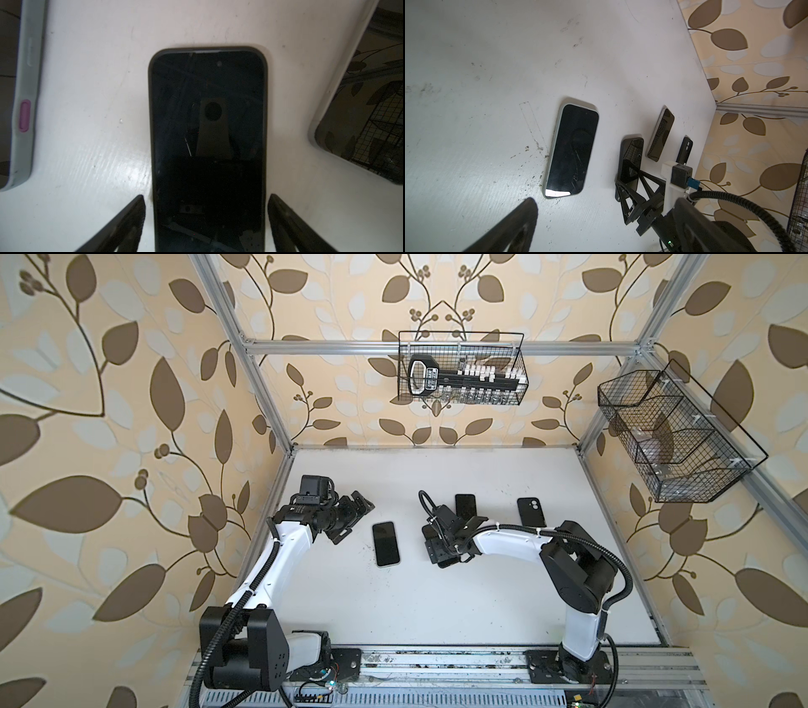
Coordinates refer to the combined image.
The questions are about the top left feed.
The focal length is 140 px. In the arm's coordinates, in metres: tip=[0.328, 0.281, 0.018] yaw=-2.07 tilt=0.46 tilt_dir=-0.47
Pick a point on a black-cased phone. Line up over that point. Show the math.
Black-cased phone: at (208, 130)
Spot straight below the gripper: (205, 203)
Gap right in the picture ≈ 0.003 m
Gap up in the picture ≈ 0.046 m
Picture right, in the arm's axes = (cos(yaw), sin(yaw)) = (cos(-2.07), sin(-2.07)) = (-0.479, -0.878)
Picture up, in the arm's axes = (-sin(yaw), cos(yaw)) = (0.878, -0.479)
Move = gap right × picture right + gap up × picture up = 0.003 × (-0.479, -0.878) + 0.046 × (0.878, -0.479) = (0.039, -0.025) m
New position = tip + move = (0.328, 0.281) + (0.039, -0.025) = (0.367, 0.256) m
Distance to move = √(0.039² + (-0.025)²) = 0.046 m
Lined up to begin with (within 0.02 m)? 0.046 ≥ 0.02, so no
